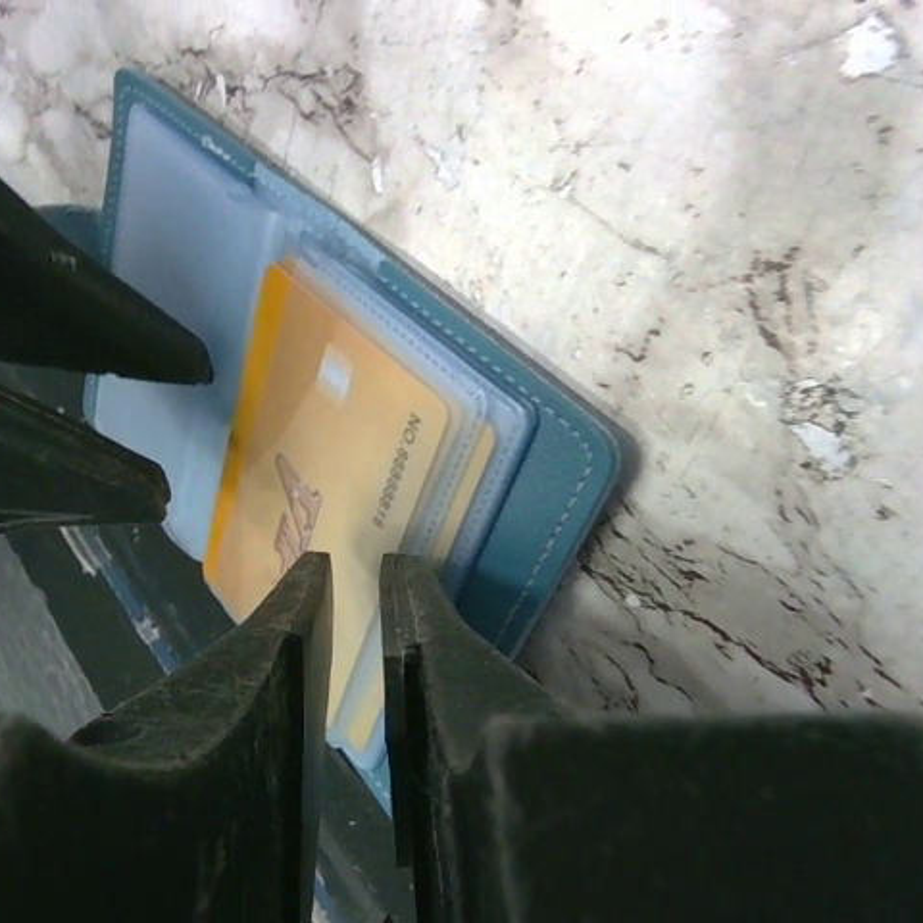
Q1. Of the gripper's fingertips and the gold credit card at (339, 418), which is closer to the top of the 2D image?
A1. The gold credit card at (339, 418)

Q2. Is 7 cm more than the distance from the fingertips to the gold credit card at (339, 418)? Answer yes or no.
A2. Yes

